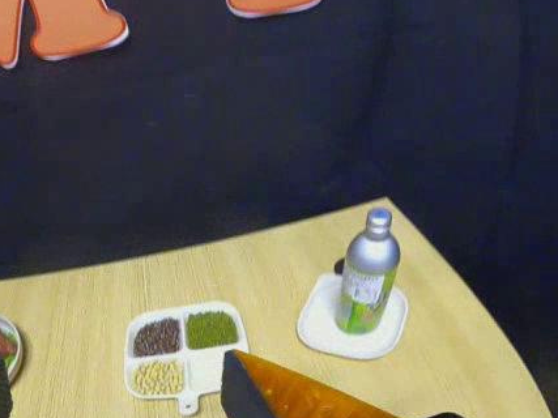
Quick one: how much further out is pixel [323, 192] than the bottle at [370, 271]? (Unit: millimeters) Spell it out.
Answer: three hundred ninety-three millimetres
Find the depth of the divided tray at [184, 348]. (Unit: millimeters) Spell it out.
Answer: five hundred twelve millimetres
Could you estimate how far pixel [251, 311] is from the camera? (Unit: millimeters) Spell it out.
Answer: five hundred eighty-four millimetres
